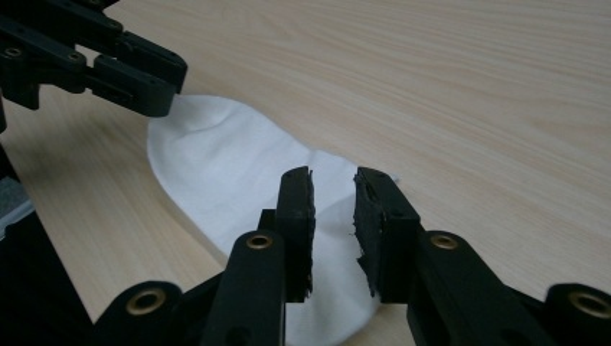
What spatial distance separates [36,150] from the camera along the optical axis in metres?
0.255

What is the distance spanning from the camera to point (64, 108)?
0.284m

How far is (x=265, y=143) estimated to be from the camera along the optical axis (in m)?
0.208

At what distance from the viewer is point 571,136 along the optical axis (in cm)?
17.3

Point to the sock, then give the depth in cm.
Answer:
(216,166), 20.5 cm

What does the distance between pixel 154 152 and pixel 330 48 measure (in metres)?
0.162

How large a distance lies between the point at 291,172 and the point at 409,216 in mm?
41

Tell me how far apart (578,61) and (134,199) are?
0.305 meters

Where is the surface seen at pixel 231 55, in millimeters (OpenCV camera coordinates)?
(-68, -107, 287)

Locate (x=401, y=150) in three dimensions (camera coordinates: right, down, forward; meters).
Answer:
(0.058, -0.013, 0.189)

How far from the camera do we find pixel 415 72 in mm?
227

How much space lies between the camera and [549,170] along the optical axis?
16.3 centimetres

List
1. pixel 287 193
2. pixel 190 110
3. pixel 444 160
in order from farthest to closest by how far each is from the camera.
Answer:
pixel 190 110, pixel 444 160, pixel 287 193

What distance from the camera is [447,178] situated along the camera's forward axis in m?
0.172

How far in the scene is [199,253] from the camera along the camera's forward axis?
0.172 metres

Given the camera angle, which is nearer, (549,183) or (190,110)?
(549,183)

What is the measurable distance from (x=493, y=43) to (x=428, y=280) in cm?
23.7

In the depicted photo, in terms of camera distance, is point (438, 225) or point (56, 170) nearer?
point (438, 225)
